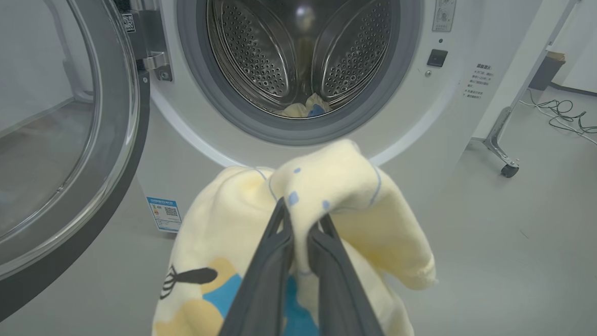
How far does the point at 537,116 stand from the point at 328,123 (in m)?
1.813

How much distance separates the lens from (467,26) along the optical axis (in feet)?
1.002

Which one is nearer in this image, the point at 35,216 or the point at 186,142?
the point at 35,216

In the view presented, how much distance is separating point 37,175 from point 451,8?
0.520m

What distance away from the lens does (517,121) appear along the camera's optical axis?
4.564 ft

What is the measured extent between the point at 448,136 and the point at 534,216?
0.730 m

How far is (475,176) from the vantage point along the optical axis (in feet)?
3.115

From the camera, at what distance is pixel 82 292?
1.666 feet

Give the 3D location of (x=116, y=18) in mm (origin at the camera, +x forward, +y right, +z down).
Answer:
(202, -154, -127)

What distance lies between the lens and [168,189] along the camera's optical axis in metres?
0.514

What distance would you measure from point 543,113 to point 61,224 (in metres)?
2.275

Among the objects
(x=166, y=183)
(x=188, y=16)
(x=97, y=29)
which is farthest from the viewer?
(x=166, y=183)

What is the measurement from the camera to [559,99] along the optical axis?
5.956 feet

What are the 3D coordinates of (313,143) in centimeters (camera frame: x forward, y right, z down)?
(44.0, 2.8, -4.2)

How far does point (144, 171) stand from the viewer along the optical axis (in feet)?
1.598

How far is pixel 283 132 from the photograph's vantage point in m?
0.435

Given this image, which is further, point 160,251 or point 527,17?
point 160,251
